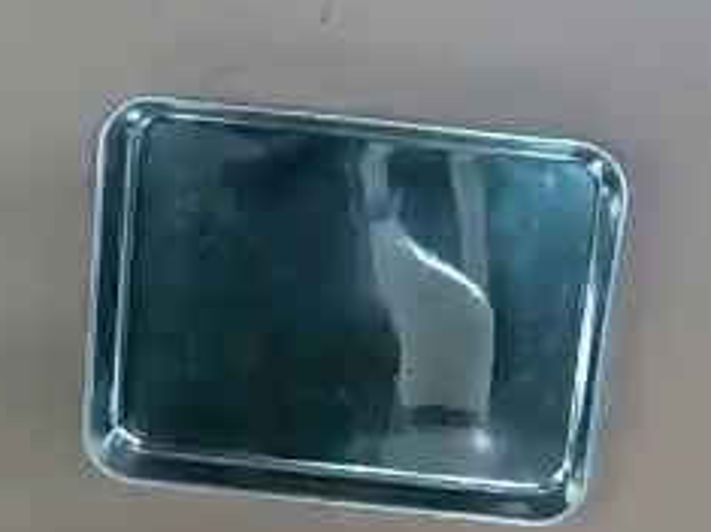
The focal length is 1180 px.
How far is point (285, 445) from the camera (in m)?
0.62
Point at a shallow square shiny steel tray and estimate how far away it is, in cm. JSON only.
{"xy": [349, 309], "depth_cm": 61.0}
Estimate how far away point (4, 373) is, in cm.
62.1
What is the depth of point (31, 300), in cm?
61.4
